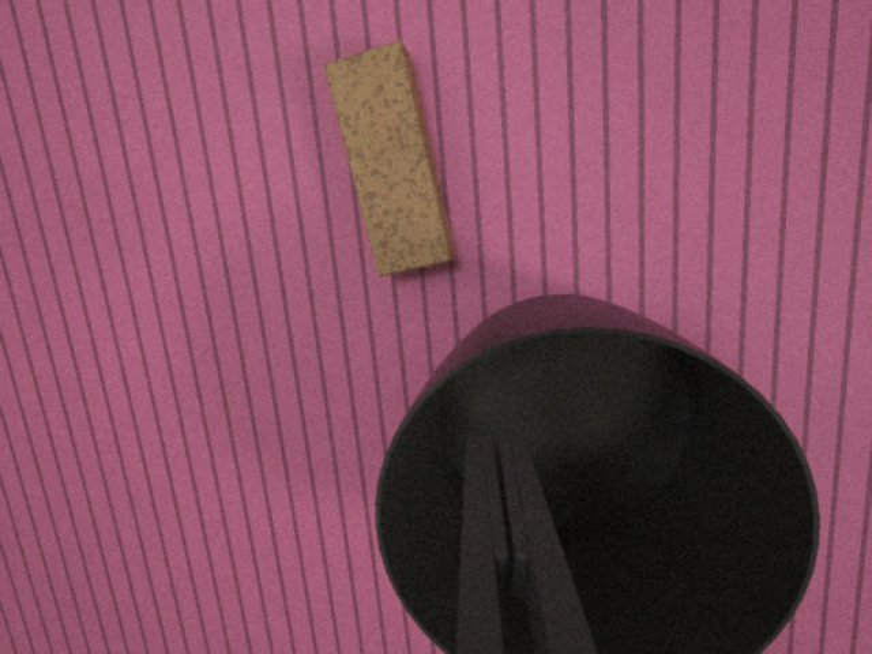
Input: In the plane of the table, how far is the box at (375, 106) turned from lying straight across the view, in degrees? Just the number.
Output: 77
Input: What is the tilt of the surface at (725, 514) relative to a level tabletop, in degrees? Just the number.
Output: 86
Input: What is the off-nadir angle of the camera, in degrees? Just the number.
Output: 16
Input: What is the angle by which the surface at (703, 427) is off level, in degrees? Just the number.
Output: 84
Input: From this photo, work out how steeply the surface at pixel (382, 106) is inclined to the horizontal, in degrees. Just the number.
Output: 0
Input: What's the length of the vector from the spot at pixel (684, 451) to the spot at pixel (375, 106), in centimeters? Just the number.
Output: 18
